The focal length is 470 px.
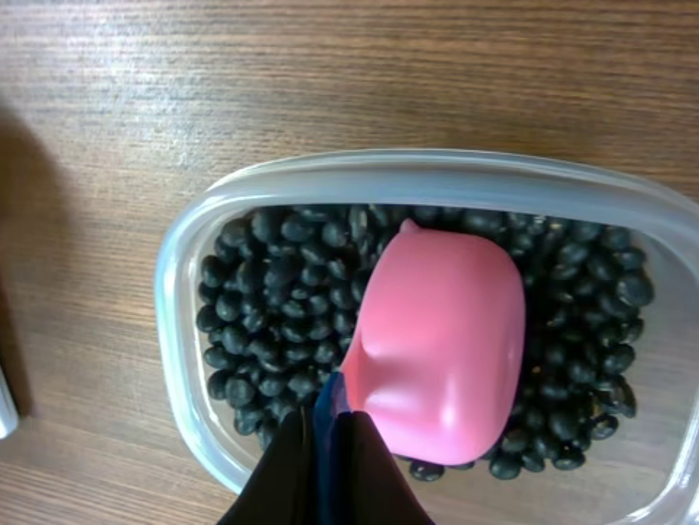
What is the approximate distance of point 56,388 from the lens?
0.278m

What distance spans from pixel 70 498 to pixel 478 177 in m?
0.349

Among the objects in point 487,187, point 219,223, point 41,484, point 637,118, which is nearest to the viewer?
point 487,187

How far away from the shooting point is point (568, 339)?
15.4 cm

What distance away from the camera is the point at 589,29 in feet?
0.514

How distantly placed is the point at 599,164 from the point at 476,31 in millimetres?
63

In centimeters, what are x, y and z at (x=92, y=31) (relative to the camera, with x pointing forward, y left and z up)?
(19.7, 11.1, 10.0)

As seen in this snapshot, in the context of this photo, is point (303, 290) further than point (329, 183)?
Yes

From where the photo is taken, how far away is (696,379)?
185mm

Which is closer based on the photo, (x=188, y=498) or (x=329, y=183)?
(x=329, y=183)

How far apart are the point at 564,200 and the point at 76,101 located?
21.1cm

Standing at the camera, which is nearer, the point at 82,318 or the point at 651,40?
the point at 651,40

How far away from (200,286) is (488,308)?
87 mm

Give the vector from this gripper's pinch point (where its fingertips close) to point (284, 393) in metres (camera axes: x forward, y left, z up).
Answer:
(0.067, 0.018, -0.010)

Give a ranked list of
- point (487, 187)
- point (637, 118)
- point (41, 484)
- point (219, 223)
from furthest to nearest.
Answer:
1. point (41, 484)
2. point (637, 118)
3. point (219, 223)
4. point (487, 187)

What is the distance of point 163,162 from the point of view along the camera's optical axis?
21.0 cm

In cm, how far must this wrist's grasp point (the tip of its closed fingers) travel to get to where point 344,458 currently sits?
1.5

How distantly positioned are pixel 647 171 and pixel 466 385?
0.103 m

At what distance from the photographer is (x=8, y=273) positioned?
0.256 m

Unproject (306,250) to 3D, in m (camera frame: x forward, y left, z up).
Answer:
(0.145, 0.013, 0.004)

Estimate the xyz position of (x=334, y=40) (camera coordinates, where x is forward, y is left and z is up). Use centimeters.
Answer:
(17.6, 0.6, 8.3)

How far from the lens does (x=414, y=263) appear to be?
5.25 inches

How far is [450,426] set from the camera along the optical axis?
0.130 meters

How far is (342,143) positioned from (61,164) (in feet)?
0.467

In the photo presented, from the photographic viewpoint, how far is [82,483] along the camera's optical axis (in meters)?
0.304

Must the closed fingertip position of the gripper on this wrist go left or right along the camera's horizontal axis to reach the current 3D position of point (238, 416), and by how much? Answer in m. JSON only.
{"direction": "left", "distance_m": 0.035}

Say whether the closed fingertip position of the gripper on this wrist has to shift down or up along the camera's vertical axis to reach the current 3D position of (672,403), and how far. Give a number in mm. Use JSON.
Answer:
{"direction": "down", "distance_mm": 21}
